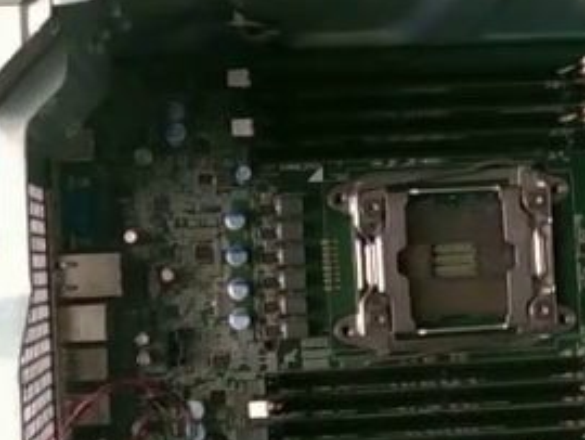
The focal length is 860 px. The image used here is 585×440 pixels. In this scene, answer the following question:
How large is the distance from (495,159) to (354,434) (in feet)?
0.430

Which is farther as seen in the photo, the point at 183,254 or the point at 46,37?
the point at 183,254

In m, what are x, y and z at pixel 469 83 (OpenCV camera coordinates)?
(0.075, -0.058, 0.369)

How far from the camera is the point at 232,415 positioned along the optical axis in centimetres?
35.7

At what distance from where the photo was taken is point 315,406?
1.173 feet

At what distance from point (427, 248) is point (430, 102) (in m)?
0.062

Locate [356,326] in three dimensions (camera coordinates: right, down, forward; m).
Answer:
(0.027, 0.045, 0.362)

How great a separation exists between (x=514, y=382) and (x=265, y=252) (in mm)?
119

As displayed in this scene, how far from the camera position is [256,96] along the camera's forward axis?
0.359 metres

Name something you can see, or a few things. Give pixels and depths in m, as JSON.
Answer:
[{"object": "processor socket", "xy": [458, 254], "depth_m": 0.365}]

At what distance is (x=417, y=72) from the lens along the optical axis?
0.368 metres

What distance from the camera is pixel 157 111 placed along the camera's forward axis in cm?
36.1

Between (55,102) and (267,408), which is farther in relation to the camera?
(267,408)

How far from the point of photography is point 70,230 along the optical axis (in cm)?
34.4

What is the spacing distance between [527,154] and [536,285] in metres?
0.056

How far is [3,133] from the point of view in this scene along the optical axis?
224mm

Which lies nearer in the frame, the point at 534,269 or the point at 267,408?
the point at 267,408

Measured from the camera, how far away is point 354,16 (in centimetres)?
32.8
